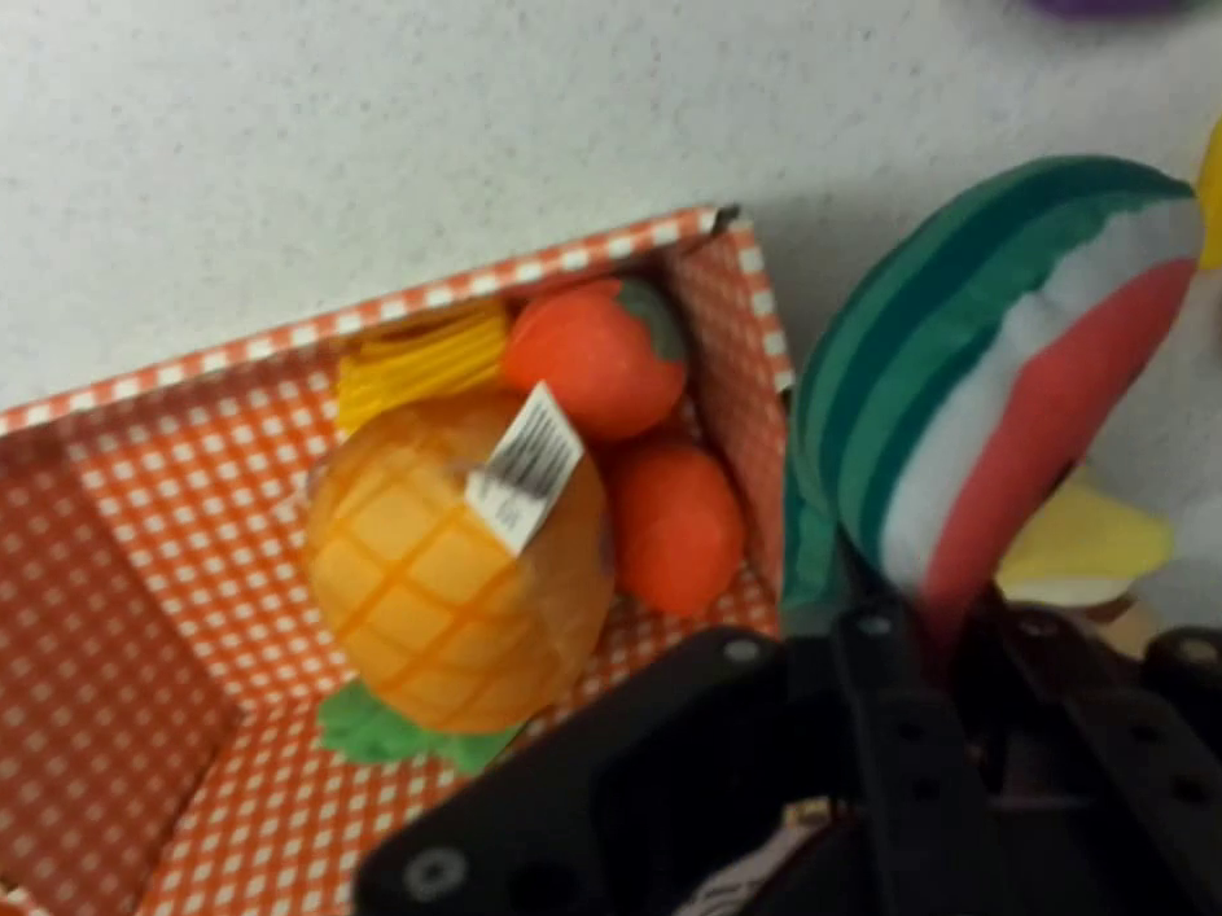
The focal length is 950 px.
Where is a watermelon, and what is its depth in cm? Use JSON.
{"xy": [985, 376], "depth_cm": 12.7}
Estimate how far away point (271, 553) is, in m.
0.341
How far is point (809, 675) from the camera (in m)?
0.124
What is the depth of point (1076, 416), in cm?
13.0
